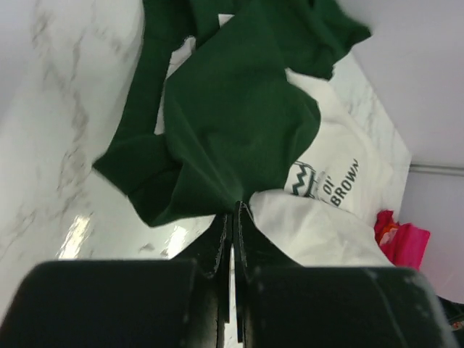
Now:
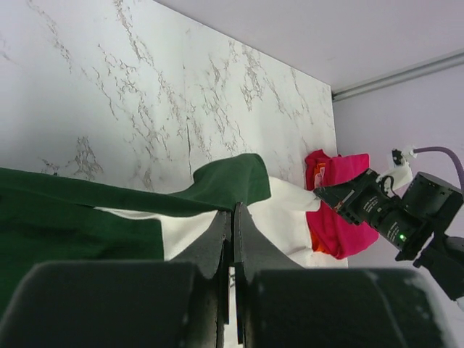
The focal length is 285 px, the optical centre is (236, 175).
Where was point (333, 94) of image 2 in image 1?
[411, 164]
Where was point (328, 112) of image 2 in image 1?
[403, 179]
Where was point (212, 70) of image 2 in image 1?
[348, 104]
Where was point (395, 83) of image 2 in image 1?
out of view
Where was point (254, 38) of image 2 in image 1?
[386, 90]
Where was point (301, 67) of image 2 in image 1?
[401, 130]
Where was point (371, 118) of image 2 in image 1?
[440, 200]
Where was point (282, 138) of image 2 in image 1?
[369, 187]
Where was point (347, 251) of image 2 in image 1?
hidden
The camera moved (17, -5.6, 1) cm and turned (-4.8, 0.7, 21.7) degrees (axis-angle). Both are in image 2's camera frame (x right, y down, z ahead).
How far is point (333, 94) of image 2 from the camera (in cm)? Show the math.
In image 1: (411, 164)
Lens distortion: small
Corrected for the turn = (411, 164) rotated by (4.8, -0.7, -21.7) degrees = (388, 77)
Disparity in x = 388 - 333 = 55 px
Pixels from centre = 388 - 236 = 152 px
Depth = (focal length * move right - pixels from centre * move ahead) / disparity = (285 * 17 - 152 * 1) / 55 = (4845 - 152) / 55 = 4693 / 55 = 85.3 cm
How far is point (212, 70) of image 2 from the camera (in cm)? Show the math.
In image 1: (348, 104)
Lens distortion: small
Corrected for the turn = (348, 104) rotated by (4.8, -0.7, -21.7) degrees = (308, 42)
Disparity in x = 308 - 212 = 96 px
Pixels from centre = 308 - 236 = 72 px
Depth = (focal length * move right - pixels from centre * move ahead) / disparity = (285 * 17 - 72 * 1) / 96 = (4845 - 72) / 96 = 4773 / 96 = 49.7 cm
